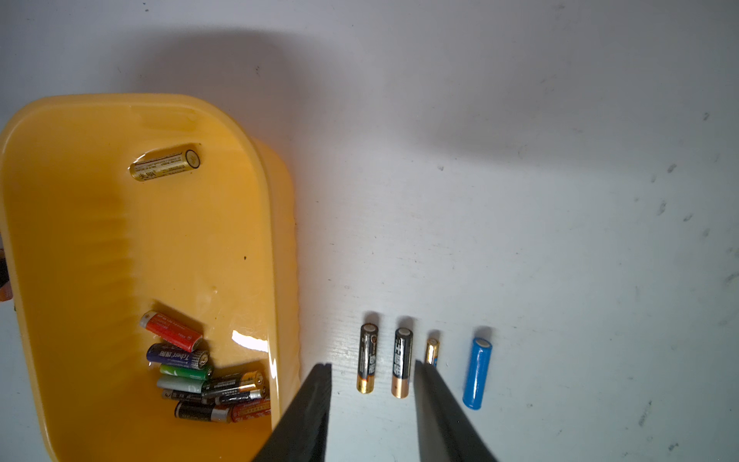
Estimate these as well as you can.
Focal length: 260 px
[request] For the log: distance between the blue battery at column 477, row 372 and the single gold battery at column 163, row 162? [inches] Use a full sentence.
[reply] Between the blue battery at column 477, row 372 and the single gold battery at column 163, row 162, the distance is 10.7 inches.
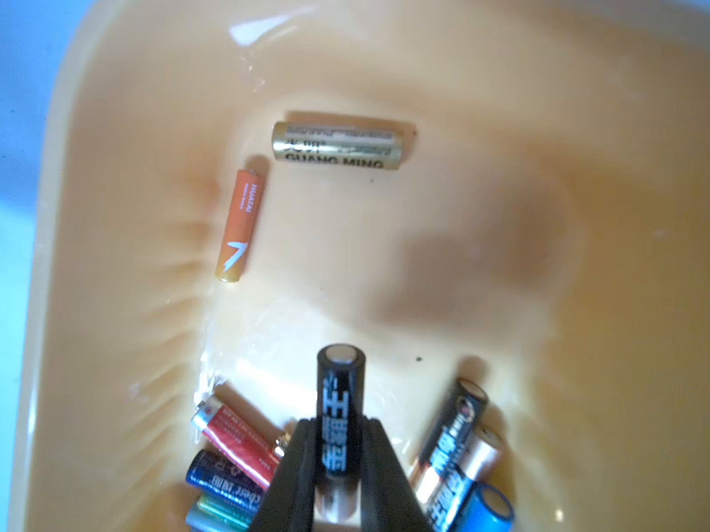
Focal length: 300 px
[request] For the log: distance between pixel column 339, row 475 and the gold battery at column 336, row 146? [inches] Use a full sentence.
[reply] Between pixel column 339, row 475 and the gold battery at column 336, row 146, the distance is 3.9 inches.
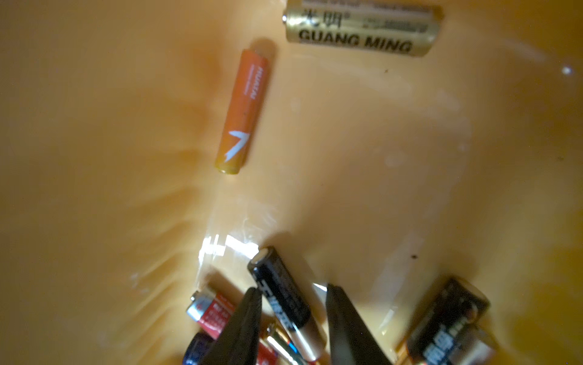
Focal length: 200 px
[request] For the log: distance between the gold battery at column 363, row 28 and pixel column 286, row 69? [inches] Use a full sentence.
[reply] Between the gold battery at column 363, row 28 and pixel column 286, row 69, the distance is 1.1 inches.
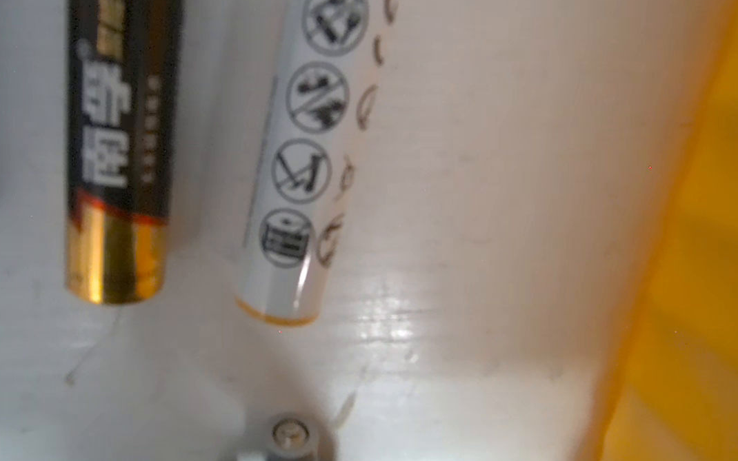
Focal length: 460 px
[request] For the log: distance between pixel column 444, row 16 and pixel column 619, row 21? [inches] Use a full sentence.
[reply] Between pixel column 444, row 16 and pixel column 619, row 21, the distance is 1.0 inches.
